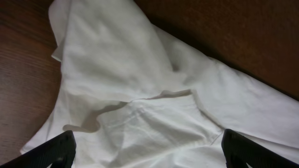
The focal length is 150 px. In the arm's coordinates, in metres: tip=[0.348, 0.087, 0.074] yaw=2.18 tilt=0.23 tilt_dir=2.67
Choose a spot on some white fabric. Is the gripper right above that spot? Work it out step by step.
White fabric: at (154, 107)
Going straight down, the gripper lands at: (134, 88)
Error right in the picture ≈ 0.025 m
Error up in the picture ≈ -0.029 m
Picture right, in the arm's axes = (cos(yaw), sin(yaw)) = (cos(2.18), sin(2.18)) = (-0.572, 0.820)
Picture up, in the arm's axes = (-sin(yaw), cos(yaw)) = (-0.820, -0.572)
Move = error right × picture right + error up × picture up = 0.025 × (-0.572, 0.820) + (-0.029) × (-0.820, -0.572) = (0.009, 0.037) m
Goal = tip + move = (0.348, 0.087) + (0.009, 0.037) = (0.357, 0.124) m
Length of the move = √(0.009² + 0.037²) = 0.038 m
Lined up (within 0.02 m)? 0.038 ≥ 0.02, so no
